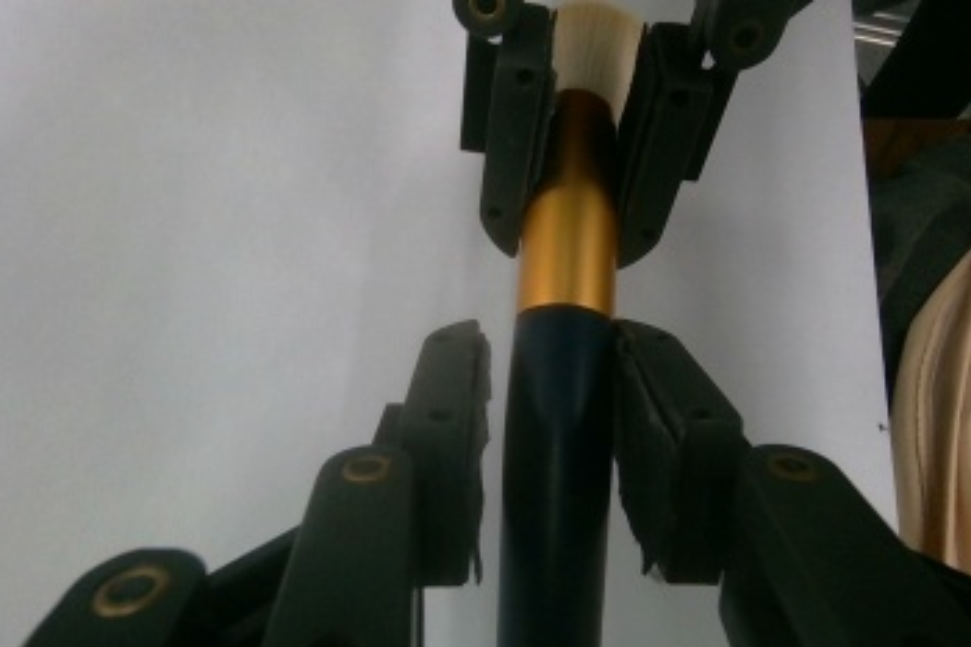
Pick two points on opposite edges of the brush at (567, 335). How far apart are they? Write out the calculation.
Actual span ≈ 1.4 cm
Edges: (515, 332), (611, 338)
Apparent span = sqrt((611 - 515)^2 + (338 - 332)^2) = 96 px
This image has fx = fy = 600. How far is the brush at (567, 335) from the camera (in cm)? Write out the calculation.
Depth = focal length * actual span / apparent span = 600 * 1.4 / 96 = 8.8 cm
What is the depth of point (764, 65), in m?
0.20
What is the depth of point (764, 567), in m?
0.06
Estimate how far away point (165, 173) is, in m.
0.16
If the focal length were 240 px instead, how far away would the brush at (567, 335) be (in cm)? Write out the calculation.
Depth = focal length * actual span / apparent span = 240 * 1.4 / 96 = 3.5 cm
